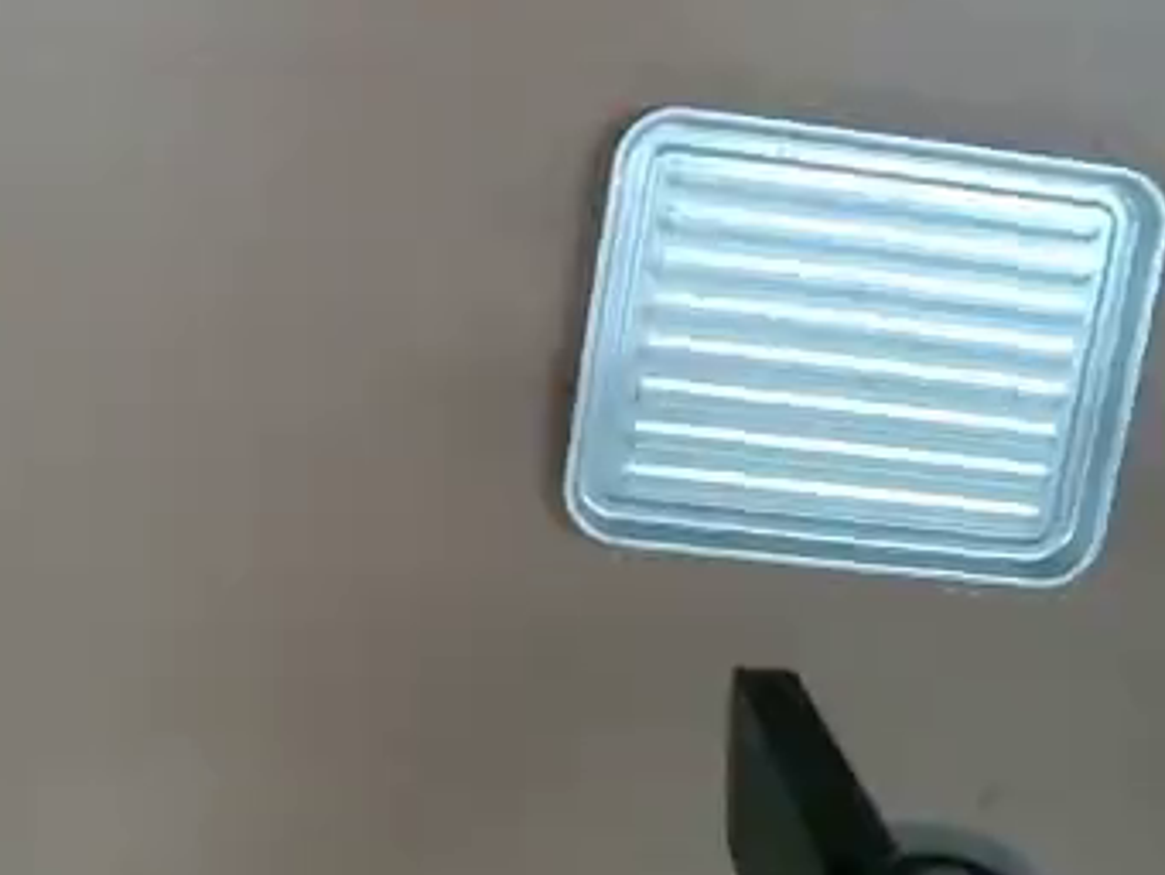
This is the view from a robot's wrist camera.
**For a two-finger grasp, how wide is the ribbed silver tray near <869, 343>? Give it in centimeters.**
25.7 cm

**Say the depth of the ribbed silver tray near <869, 343>. Give it in centimeters.**
60.5 cm

